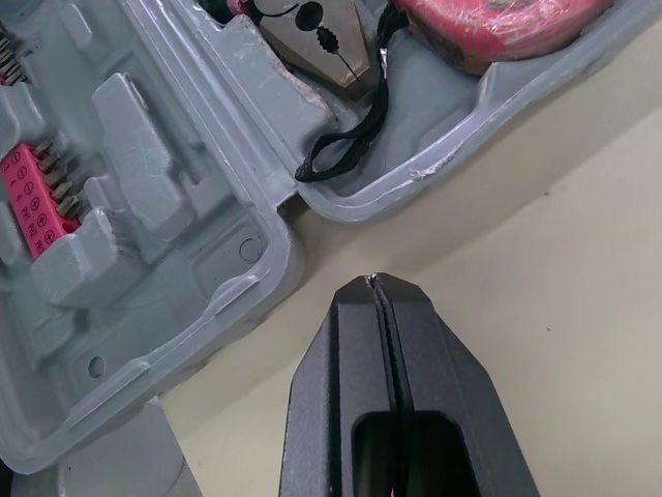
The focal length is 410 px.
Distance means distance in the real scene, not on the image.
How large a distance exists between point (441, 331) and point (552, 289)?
0.170 feet

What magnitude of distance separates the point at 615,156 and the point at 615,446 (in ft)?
0.24

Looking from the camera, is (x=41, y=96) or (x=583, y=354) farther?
(x=41, y=96)

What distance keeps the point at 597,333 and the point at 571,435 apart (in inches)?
1.02

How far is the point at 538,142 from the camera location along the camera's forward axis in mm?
114

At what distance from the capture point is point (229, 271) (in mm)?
131

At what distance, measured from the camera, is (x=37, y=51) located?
177 millimetres

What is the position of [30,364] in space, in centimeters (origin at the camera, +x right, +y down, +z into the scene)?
(-10.6, 4.1, 14.1)

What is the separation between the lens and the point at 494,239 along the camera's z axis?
11.3 centimetres

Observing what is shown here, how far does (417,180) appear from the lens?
10.0 centimetres

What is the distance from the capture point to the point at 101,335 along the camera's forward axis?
0.448ft

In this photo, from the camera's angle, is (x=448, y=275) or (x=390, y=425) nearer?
(x=390, y=425)

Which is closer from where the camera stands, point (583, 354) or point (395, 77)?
point (583, 354)

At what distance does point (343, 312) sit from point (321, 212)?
0.04 m

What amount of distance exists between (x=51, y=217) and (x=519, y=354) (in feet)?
0.51

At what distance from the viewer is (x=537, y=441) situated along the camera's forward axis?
0.10 meters

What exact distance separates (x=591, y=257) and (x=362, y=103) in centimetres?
7.6

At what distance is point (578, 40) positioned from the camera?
0.316 ft

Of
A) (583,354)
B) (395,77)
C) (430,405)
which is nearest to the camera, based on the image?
(430,405)

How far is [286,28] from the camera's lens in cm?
12.4

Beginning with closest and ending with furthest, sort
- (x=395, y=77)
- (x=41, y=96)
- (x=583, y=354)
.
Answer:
(x=583, y=354), (x=395, y=77), (x=41, y=96)

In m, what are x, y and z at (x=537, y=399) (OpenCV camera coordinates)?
(0.052, 0.038, 0.103)

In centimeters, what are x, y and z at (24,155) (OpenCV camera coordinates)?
(-11.6, -3.4, 15.1)
